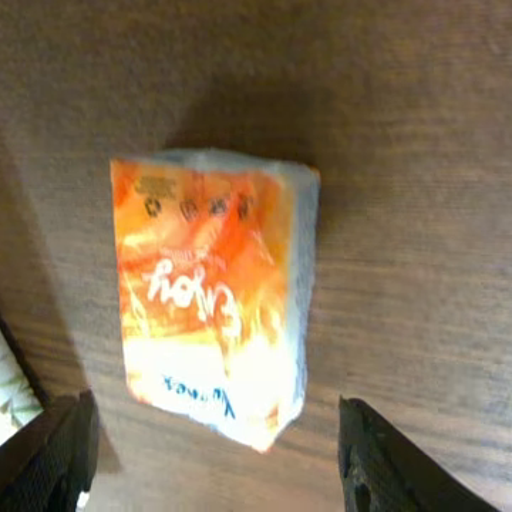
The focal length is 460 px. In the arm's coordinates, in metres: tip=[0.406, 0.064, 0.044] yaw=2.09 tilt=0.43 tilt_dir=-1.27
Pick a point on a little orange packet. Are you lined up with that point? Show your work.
Little orange packet: at (211, 290)
Where the gripper would land: (240, 372)
Offset right in the picture ≈ -0.008 m
Offset up in the picture ≈ 0.020 m
Picture right, in the arm's axes = (cos(yaw), sin(yaw)) = (cos(2.09), sin(2.09)) = (-0.496, 0.868)
Picture up, in the arm's axes = (-sin(yaw), cos(yaw)) = (-0.868, -0.496)
Move = offset right × picture right + offset up × picture up = -0.008 × (-0.496, 0.868) + 0.020 × (-0.868, -0.496) = (-0.013, -0.017) m
New position = tip + move = (0.406, 0.064) + (-0.013, -0.017) = (0.393, 0.047) m
Distance to move = √((-0.013)² + (-0.017)²) = 0.021 m
Lined up (within 0.02 m)? 0.021 ≥ 0.02, so no
